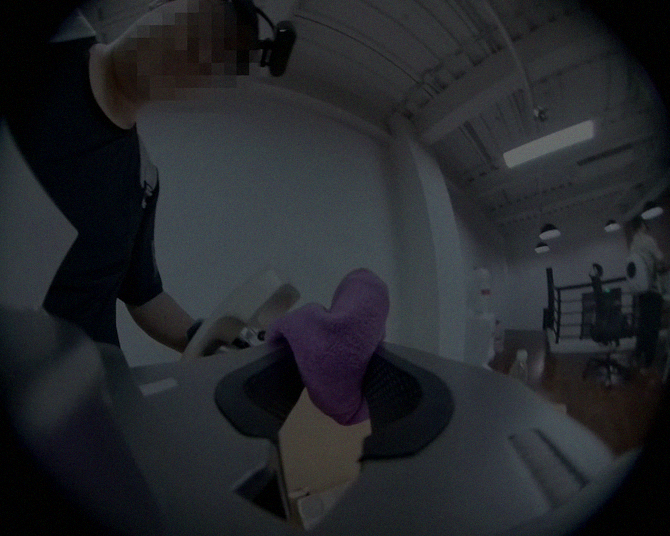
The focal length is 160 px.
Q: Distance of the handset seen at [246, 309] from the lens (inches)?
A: 4.8
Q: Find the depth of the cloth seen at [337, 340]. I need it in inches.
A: 2.8
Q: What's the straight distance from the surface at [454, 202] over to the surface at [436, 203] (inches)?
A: 62.7
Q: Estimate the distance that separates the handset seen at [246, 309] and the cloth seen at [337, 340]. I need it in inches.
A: 3.6
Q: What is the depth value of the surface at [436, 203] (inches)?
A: 47.0
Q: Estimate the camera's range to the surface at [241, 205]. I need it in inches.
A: 29.0
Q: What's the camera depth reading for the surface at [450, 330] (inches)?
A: 40.6
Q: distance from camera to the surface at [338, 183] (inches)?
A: 41.4
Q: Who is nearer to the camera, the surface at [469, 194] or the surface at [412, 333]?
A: surface at [412, 333]
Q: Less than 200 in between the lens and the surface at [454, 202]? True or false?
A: true
